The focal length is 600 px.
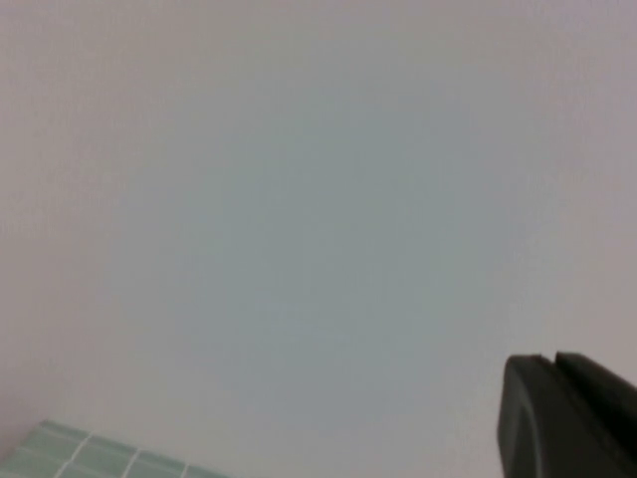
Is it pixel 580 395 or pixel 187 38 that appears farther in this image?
pixel 187 38

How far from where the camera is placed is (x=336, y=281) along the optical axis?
46.4cm

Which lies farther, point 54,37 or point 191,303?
point 191,303

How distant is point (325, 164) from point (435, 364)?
19.2 cm

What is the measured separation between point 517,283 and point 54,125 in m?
0.354

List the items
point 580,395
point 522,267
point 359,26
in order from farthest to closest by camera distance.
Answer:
point 522,267, point 359,26, point 580,395

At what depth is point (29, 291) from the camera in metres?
0.487

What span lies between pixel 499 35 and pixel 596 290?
8.06 inches

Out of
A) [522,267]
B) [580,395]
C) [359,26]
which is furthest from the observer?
[522,267]

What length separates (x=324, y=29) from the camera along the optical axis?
0.382 meters

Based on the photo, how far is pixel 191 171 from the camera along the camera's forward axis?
431 mm

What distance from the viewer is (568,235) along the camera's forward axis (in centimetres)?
43.4

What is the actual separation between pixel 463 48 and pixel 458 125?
0.162ft

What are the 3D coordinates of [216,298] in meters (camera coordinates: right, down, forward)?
(-0.079, 0.040, 0.478)

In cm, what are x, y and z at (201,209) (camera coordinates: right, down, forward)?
(-8.4, -2.8, 44.4)

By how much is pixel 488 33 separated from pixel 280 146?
0.498ft

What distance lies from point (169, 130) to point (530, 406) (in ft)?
1.211

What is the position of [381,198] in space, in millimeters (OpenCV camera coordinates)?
(47, -35, 430)

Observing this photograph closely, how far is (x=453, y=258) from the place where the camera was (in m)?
0.448

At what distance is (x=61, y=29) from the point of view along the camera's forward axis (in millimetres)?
394

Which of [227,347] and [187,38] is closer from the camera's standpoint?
[187,38]

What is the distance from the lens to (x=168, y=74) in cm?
40.2

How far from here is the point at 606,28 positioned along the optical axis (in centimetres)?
37.0
